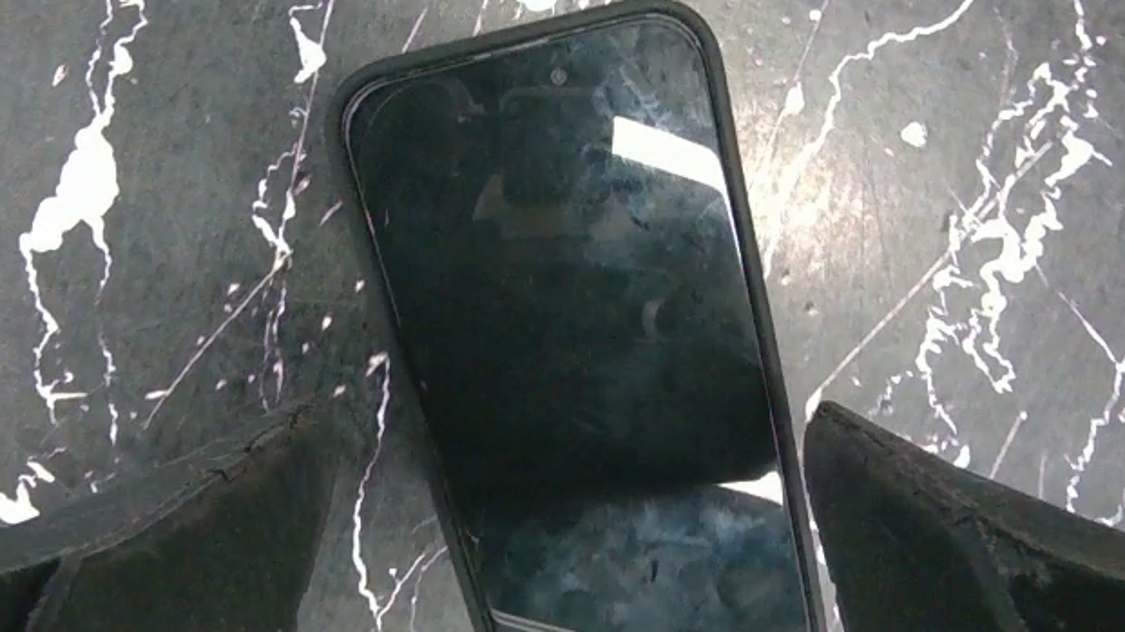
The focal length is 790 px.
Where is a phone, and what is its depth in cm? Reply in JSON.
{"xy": [538, 154], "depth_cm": 14.7}
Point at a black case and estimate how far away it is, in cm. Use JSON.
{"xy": [426, 60], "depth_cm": 14.5}
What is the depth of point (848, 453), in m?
0.125
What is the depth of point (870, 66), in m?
0.159
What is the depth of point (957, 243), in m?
0.169
